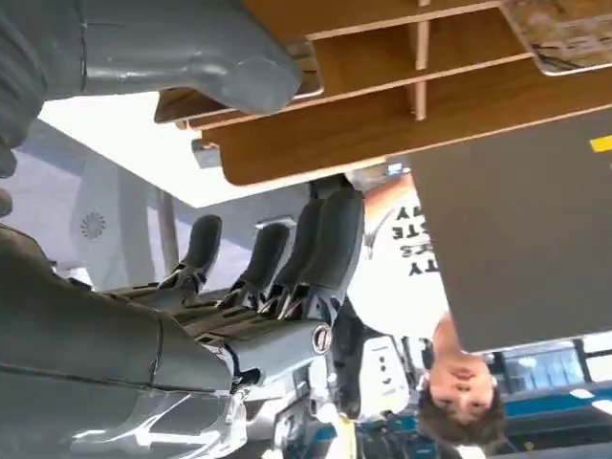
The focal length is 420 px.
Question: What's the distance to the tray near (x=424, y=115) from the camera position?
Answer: 21.1 cm.

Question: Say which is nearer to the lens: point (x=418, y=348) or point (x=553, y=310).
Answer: Point (x=553, y=310).

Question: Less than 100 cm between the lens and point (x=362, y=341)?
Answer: No.

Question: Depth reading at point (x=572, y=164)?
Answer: 34.9 cm.

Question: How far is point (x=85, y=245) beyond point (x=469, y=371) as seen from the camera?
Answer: 41.3 cm.

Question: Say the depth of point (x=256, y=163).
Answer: 22.1 cm.

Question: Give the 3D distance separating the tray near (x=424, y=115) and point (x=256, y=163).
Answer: 8.9 cm.

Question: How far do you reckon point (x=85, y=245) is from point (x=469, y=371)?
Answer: 121.2 cm.

